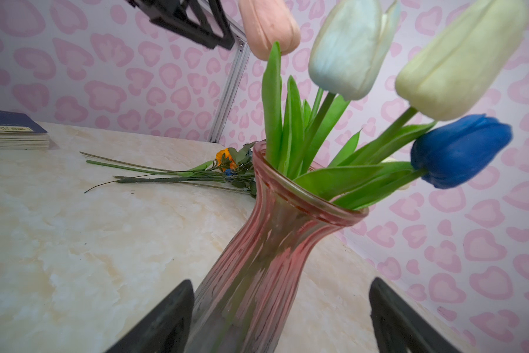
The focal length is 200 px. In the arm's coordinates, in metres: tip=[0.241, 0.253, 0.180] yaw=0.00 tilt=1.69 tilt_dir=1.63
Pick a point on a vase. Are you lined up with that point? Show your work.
Vase: at (284, 214)
Going straight down, the gripper lands: below the picture
Gap right in the picture ≈ -0.004 m
Gap up in the picture ≈ 0.041 m
Picture right, in the arm's axes = (cos(yaw), sin(yaw)) = (cos(0.00), sin(0.00)) = (1.000, 0.000)
Picture up, in the arm's axes = (-sin(yaw), cos(yaw)) = (0.000, 1.000)
Move = gap right × picture right + gap up × picture up = -0.004 × (1.000, 0.000) + 0.041 × (0.000, 1.000) = (-0.004, 0.041) m
Target = tip + move = (0.241, 0.253) + (-0.004, 0.041) = (0.237, 0.294) m
Distance to move = √((-0.004)² + 0.041²) = 0.041 m
Lined up (within 0.02 m)? 0.041 ≥ 0.02, so no
